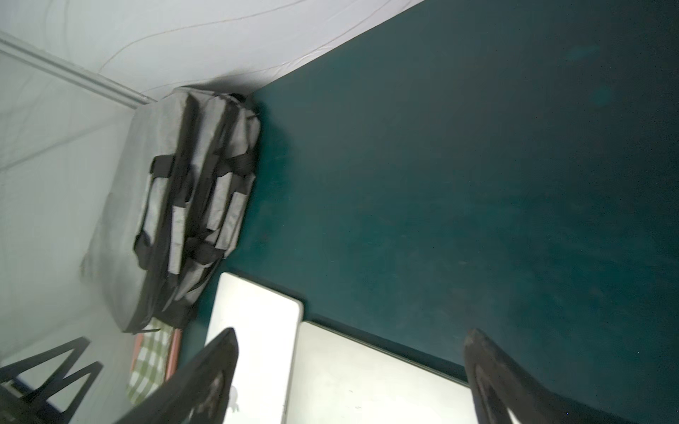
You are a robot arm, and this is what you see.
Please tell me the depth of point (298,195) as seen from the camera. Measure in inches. about 14.9 inches
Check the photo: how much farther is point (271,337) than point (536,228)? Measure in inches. about 5.5 inches
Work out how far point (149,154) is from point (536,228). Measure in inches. about 24.7 inches
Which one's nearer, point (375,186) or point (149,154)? point (375,186)
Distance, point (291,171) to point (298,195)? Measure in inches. about 2.0 inches
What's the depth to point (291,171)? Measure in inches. about 15.8 inches
